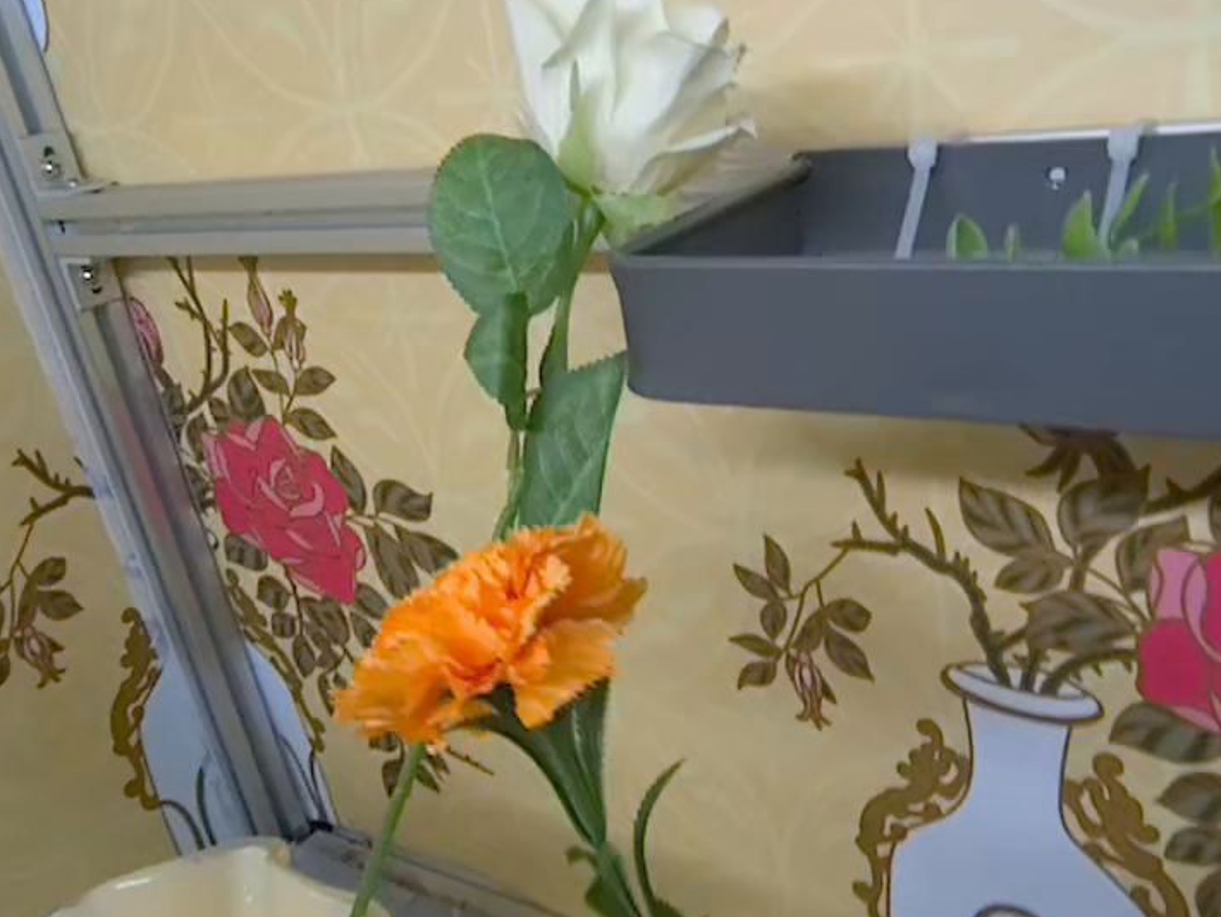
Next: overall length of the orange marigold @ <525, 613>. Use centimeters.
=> About 7.0 cm
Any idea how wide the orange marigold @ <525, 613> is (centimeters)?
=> About 3.9 cm
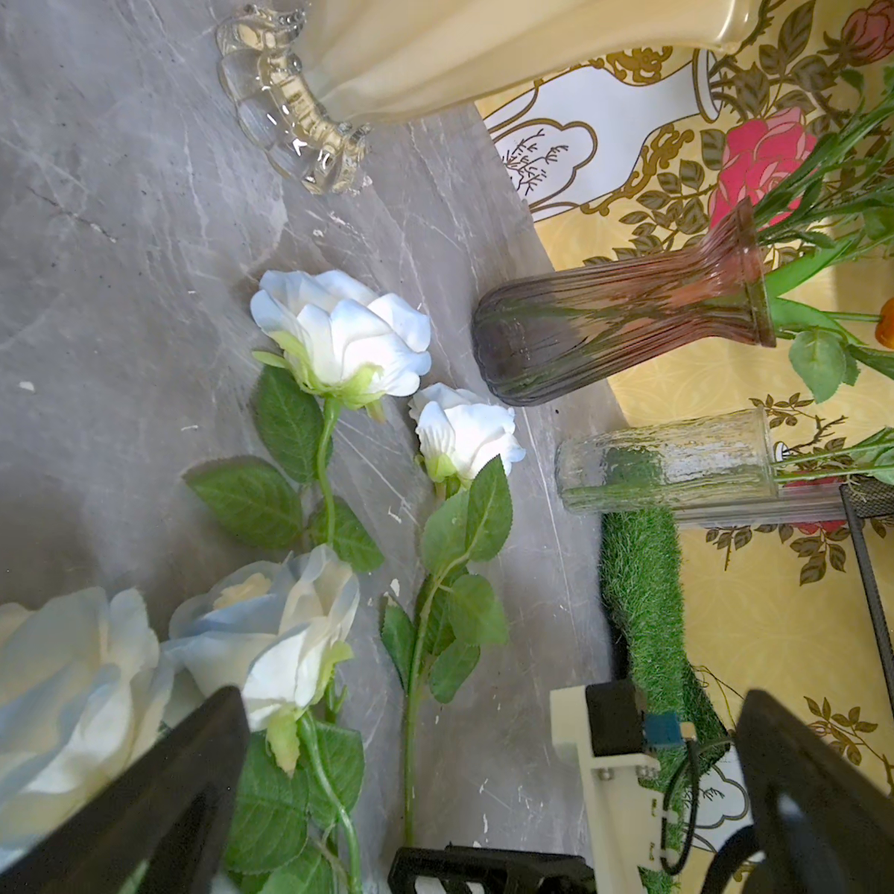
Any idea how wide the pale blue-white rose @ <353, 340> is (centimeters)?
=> About 5.4 cm
